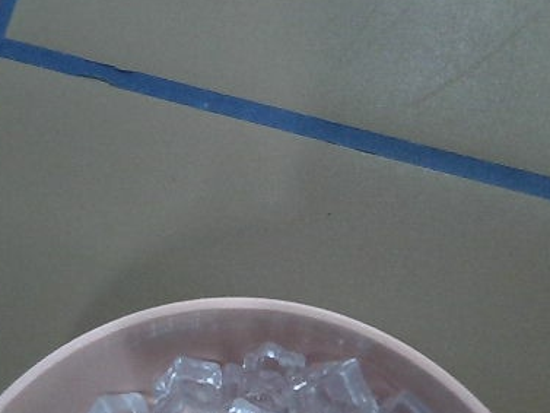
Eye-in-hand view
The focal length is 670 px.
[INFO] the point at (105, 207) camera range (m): 0.32
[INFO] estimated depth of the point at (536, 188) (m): 0.30
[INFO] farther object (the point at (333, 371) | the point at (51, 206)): point at (51, 206)
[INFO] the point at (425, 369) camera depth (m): 0.20
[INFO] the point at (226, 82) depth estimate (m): 0.33
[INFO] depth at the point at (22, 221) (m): 0.32
